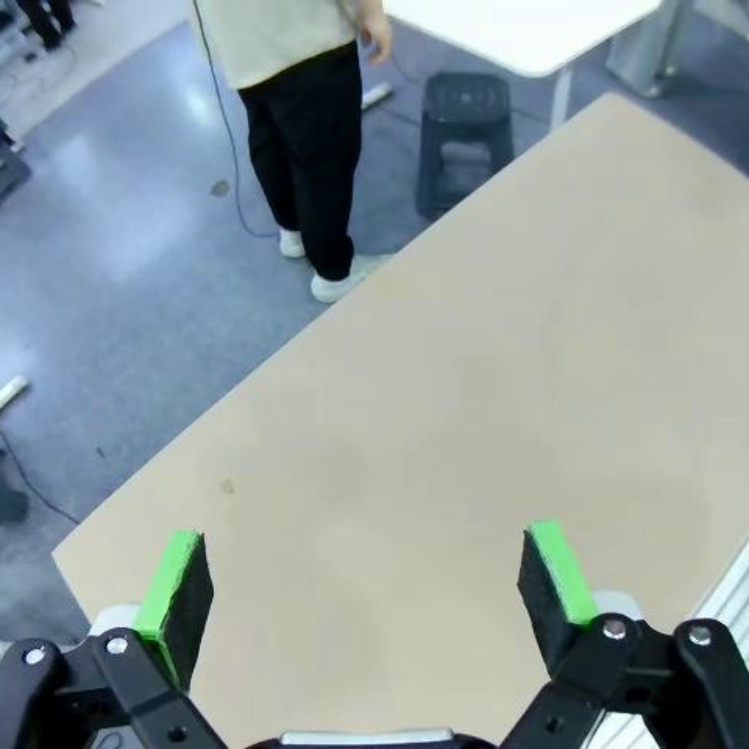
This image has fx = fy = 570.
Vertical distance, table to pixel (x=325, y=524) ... 0 millimetres
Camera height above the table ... 640 millimetres
